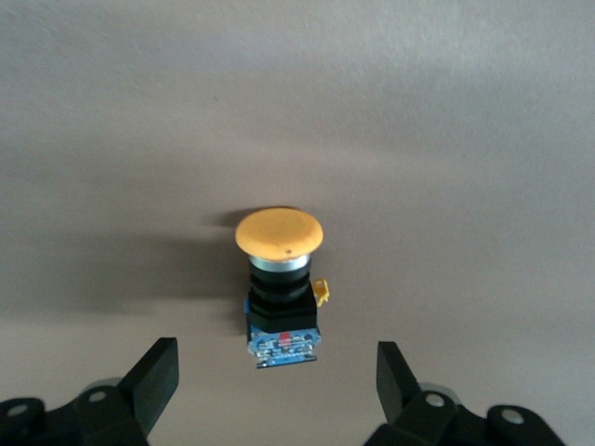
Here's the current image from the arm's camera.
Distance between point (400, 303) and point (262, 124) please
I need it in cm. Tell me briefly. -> 13.2 centimeters or so.
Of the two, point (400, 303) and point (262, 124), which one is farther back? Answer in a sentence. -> I think point (400, 303).
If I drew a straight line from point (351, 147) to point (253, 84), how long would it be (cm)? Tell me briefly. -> Roughly 5.3 centimeters in a straight line.
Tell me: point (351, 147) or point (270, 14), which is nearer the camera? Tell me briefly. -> point (270, 14)
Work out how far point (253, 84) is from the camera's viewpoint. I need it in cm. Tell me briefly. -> Looks like 15.0 centimeters.
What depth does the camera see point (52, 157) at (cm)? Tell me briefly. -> Roughly 15.0 centimeters from the viewpoint.
